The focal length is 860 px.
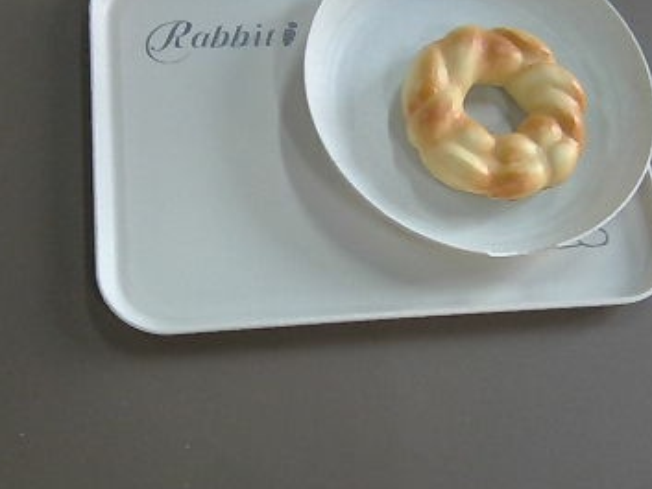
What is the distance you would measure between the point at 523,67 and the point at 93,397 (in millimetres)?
287

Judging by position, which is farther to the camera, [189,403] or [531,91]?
[531,91]

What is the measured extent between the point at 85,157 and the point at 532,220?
0.242m

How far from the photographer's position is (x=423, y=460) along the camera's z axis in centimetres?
42.5

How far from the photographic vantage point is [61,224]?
438 mm

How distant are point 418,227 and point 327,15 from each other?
0.131m

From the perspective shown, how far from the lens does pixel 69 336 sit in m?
0.420

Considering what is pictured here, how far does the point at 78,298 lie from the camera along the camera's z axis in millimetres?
427

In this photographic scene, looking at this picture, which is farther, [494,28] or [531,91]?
[494,28]

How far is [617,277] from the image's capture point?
0.471m

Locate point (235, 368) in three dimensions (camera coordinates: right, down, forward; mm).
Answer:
(-45, 61, 427)

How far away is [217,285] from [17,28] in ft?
0.607

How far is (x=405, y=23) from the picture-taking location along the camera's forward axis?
0.500 meters

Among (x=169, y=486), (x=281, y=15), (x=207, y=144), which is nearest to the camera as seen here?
(x=169, y=486)

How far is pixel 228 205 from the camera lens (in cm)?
45.3

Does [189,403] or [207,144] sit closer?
[189,403]

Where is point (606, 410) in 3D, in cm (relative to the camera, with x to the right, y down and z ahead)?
(14.4, 8.6, 44.6)

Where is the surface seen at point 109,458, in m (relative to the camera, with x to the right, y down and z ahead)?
(-0.102, 0.101, 0.404)

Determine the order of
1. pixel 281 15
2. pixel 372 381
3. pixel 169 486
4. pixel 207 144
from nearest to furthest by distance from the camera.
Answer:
pixel 169 486, pixel 372 381, pixel 207 144, pixel 281 15

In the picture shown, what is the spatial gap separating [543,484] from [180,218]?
22.7 cm

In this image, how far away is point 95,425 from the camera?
40.8 cm

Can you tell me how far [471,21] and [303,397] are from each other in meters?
0.244

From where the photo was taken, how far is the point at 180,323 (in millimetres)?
427
